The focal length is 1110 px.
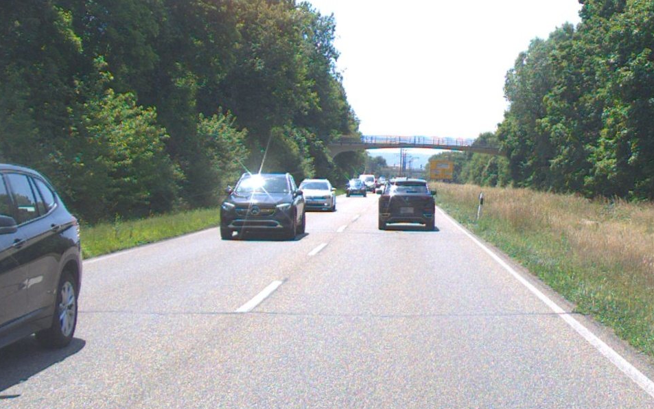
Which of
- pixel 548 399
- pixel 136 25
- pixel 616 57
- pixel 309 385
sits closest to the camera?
pixel 548 399

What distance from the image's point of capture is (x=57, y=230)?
9.57 metres

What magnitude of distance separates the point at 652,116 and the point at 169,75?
31.7 meters

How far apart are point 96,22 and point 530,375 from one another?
39.0 meters

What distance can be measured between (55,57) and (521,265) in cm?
2394

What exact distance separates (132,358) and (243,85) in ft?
226

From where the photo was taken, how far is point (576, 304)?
13868 millimetres

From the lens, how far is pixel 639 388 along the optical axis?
811 centimetres

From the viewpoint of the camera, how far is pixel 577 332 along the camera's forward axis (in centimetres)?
1108

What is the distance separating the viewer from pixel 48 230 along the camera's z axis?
30.8 feet

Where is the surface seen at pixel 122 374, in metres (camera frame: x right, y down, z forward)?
(-1.59, 1.27, 8.94)

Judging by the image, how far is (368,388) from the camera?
27.2ft

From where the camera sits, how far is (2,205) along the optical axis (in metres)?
10.1

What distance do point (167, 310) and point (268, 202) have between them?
15.6 m

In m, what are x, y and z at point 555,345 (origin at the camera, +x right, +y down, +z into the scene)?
(2.14, 1.26, 10.26)

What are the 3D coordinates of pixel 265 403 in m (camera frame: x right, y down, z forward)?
(-0.42, 1.30, 7.74)

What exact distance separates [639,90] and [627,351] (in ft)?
142

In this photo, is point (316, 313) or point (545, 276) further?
point (545, 276)

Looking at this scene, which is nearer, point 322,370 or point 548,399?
point 548,399

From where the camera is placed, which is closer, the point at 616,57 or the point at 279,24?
the point at 616,57

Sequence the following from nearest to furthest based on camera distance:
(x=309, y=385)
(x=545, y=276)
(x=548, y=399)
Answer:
(x=548, y=399)
(x=309, y=385)
(x=545, y=276)

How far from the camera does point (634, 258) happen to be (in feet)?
64.1

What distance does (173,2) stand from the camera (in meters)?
57.5
